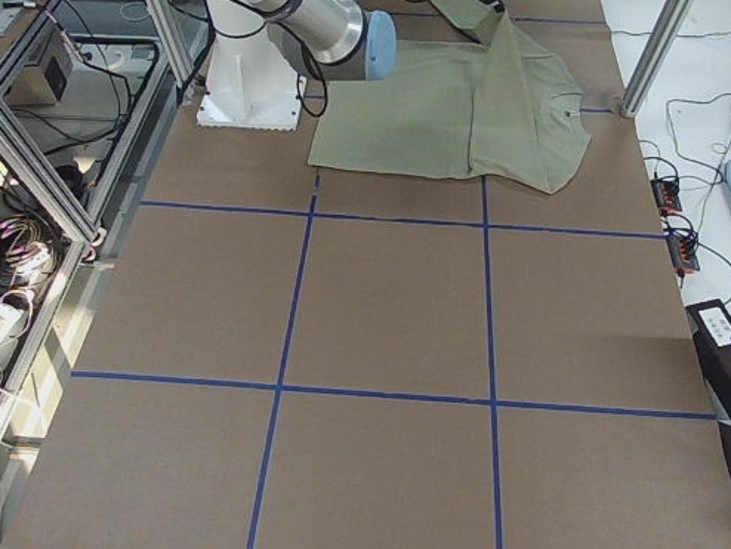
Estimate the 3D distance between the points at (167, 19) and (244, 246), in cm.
57.7
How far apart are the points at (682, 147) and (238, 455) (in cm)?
137.6
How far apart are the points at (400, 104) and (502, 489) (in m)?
0.95
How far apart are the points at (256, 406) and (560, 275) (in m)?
0.67
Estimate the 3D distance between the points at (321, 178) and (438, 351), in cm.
51.1
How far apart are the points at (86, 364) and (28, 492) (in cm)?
22.5
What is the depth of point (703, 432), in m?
0.97
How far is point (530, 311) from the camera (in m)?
1.12
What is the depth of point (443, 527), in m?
0.89
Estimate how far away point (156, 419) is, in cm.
98.7
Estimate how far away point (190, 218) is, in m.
1.25
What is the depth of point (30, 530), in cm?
88.9
